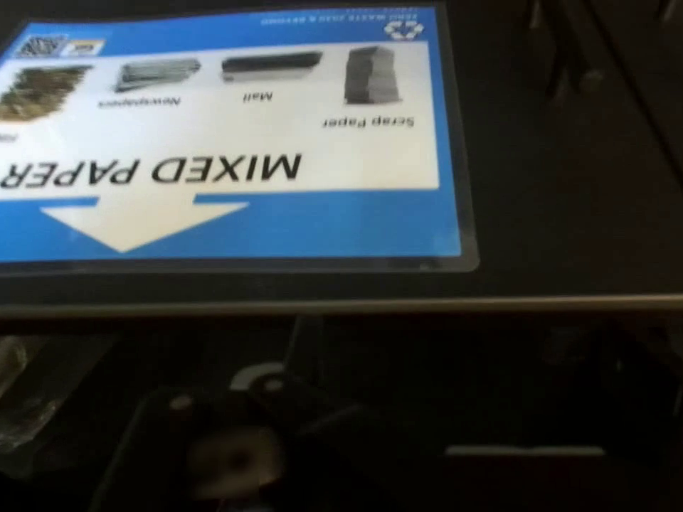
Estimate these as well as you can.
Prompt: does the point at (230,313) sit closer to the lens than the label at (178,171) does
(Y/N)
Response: Y

